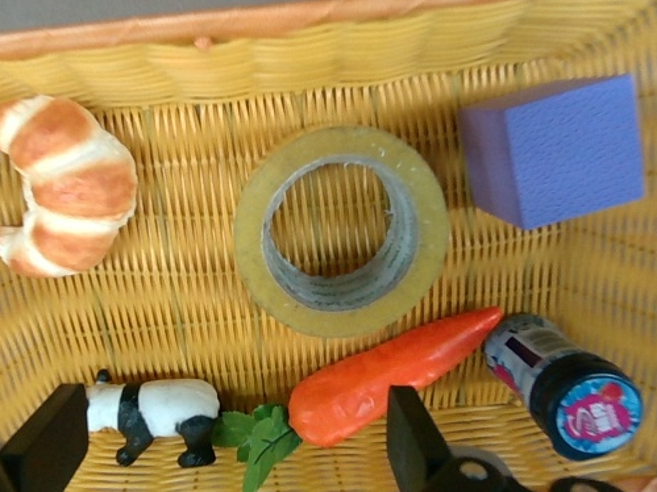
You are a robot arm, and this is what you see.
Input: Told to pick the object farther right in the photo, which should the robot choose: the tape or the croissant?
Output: the tape
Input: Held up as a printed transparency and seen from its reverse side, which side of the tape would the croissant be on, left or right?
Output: right
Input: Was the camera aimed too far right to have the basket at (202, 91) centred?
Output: yes
